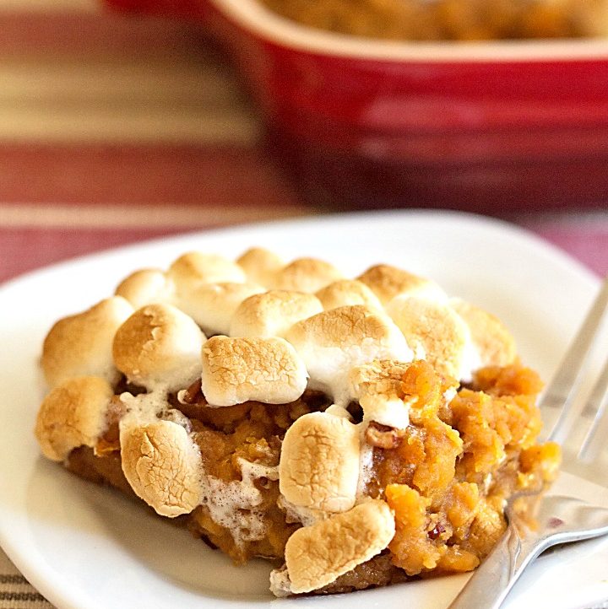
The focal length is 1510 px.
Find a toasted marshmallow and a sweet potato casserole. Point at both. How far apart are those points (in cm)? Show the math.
Toasted marshmallow: at (344, 345), depth ≈ 29.3 cm
Sweet potato casserole: at (301, 413), depth ≈ 29.1 cm
Gap in the image plane ≈ 1.6 cm
Depth gap = 29.3 − 29.1 = 0.2 cm
Distance = √(gap in the image plane² + depth gap²) = √(1.6² + 0.2²) = 1.6 cm
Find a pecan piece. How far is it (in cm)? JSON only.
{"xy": [383, 435], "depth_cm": 28.0}
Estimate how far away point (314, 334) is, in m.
0.296
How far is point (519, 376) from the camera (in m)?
0.312
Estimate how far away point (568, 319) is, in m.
0.370
